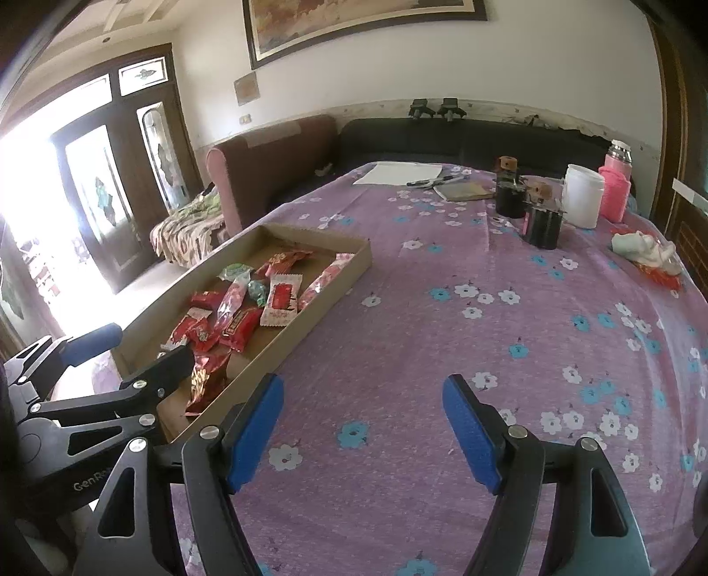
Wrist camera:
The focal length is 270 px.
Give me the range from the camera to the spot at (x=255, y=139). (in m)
1.186

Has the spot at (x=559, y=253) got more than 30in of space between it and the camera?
no

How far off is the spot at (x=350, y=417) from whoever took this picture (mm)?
191

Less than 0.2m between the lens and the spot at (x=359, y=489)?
yes

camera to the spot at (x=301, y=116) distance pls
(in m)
1.772

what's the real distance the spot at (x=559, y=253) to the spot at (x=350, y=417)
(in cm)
34.9

